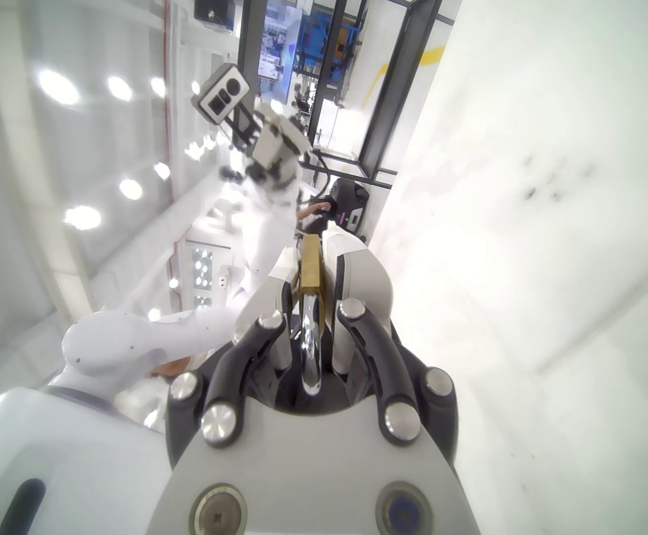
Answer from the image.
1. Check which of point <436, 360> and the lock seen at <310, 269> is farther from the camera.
Point <436, 360>.
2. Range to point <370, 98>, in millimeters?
2771 mm.
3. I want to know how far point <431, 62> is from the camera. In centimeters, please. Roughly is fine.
134 cm.
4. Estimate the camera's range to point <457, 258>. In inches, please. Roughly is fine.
11 in.
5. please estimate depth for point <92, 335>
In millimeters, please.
364 mm.
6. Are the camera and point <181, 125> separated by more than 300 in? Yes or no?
No.
